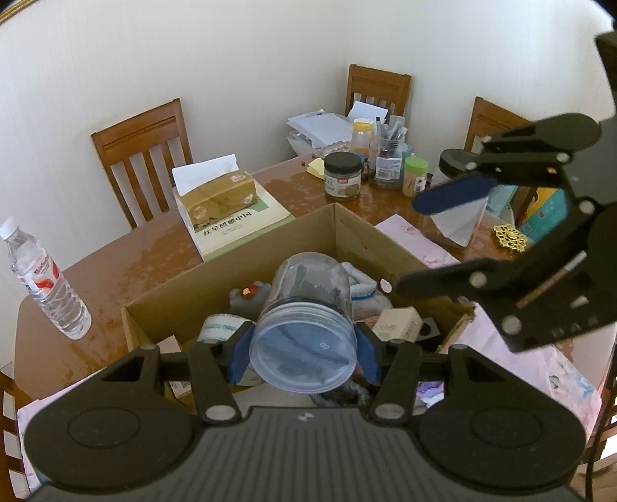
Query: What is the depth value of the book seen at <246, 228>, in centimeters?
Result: Around 47.2cm.
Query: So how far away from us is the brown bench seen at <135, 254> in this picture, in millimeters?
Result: Maybe 479mm.
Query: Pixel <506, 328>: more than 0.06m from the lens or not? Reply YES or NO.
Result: YES
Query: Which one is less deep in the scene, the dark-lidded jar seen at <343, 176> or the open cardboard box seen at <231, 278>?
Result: Pretty sure it's the open cardboard box.
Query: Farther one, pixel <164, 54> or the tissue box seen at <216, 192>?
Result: That's pixel <164, 54>.
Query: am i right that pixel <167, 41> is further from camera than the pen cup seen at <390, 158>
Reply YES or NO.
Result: YES
